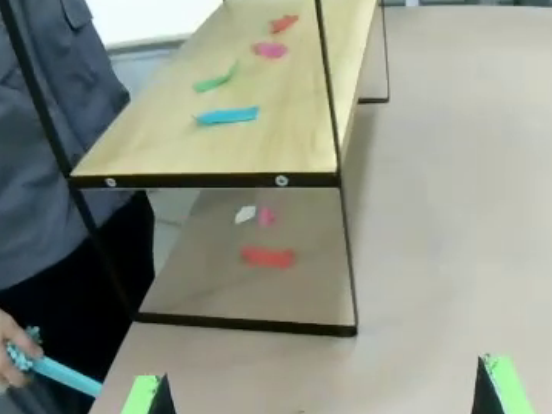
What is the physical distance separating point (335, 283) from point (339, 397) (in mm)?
120

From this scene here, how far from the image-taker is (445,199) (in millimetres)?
558

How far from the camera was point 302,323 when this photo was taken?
451 millimetres

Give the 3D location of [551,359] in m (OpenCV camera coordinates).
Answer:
(0.213, 0.117, 0.384)

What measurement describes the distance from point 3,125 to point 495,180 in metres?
0.533

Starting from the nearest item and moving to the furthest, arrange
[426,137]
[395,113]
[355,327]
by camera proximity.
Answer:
1. [355,327]
2. [426,137]
3. [395,113]

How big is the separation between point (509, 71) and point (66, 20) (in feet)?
2.037

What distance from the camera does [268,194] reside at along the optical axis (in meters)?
0.617

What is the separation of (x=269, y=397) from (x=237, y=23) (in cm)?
40.7

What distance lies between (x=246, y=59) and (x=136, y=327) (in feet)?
0.882

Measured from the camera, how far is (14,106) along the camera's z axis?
55.2cm

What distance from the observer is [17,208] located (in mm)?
587

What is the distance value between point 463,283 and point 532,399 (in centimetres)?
12.8

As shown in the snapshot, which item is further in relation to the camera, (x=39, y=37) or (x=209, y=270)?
(x=39, y=37)

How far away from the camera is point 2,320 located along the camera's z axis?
0.608 metres

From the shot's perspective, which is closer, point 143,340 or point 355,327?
point 355,327

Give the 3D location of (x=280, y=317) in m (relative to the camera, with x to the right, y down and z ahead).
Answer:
(0.004, 0.094, 0.469)

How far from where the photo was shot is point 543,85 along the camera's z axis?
2.384 ft

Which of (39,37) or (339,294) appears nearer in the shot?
(339,294)

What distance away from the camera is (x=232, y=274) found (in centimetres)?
52.4

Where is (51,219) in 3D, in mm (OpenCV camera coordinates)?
(-266, 13, 624)

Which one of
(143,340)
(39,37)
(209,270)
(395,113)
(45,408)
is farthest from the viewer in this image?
(45,408)

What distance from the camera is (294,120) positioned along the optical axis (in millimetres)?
403
